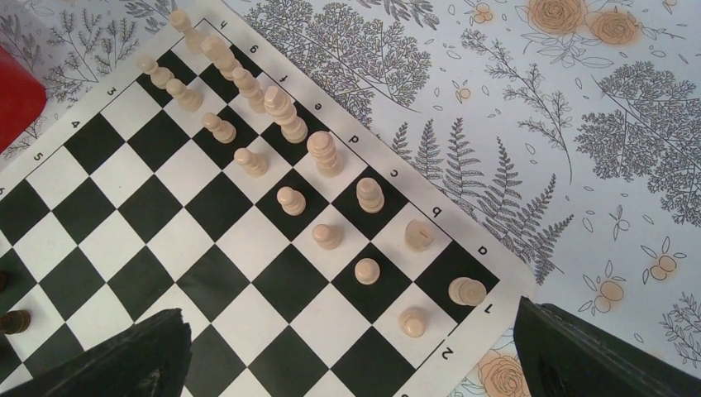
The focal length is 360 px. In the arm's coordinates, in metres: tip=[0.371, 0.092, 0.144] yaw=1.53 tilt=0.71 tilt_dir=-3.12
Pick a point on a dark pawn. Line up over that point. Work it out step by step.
Dark pawn: at (21, 318)
Where the gripper would land: (373, 311)
Gap right in the picture: about -0.240 m
Gap up in the picture: about -0.005 m
Picture right, in the arm's axes = (cos(yaw), sin(yaw)) = (cos(1.53), sin(1.53)) = (0.041, 0.999)
Picture up, in the arm's axes = (-sin(yaw), cos(yaw)) = (-0.999, 0.041)
Move = gap right * picture right + gap up * picture up = -0.240 * (0.041, 0.999) + (-0.005) * (-0.999, 0.041) = (-0.005, -0.240) m
Goal = tip + move = (0.371, 0.092) + (-0.005, -0.240) = (0.366, -0.148) m
Distance to move = sqrt((-0.005)^2 + (-0.240)^2) = 0.240 m
Already lined up (within 0.02 m)? 0.240 >= 0.02, so no
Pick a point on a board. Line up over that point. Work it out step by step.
Board: at (145, 229)
Where the gripper would land: (373, 311)
Gap right in the picture: about -0.161 m
Gap up in the picture: about 0.055 m
Picture right, in the arm's axes = (cos(yaw), sin(yaw)) = (cos(1.53), sin(1.53)) = (0.041, 0.999)
Picture up, in the arm's axes = (-sin(yaw), cos(yaw)) = (-0.999, 0.041)
Move = gap right * picture right + gap up * picture up = -0.161 * (0.041, 0.999) + 0.055 * (-0.999, 0.041) = (-0.062, -0.159) m
Goal = tip + move = (0.371, 0.092) + (-0.062, -0.159) = (0.309, -0.067) m
Distance to move = sqrt((-0.062)^2 + (-0.159)^2) = 0.171 m
Already lined up (within 0.02 m)? 0.171 >= 0.02, so no
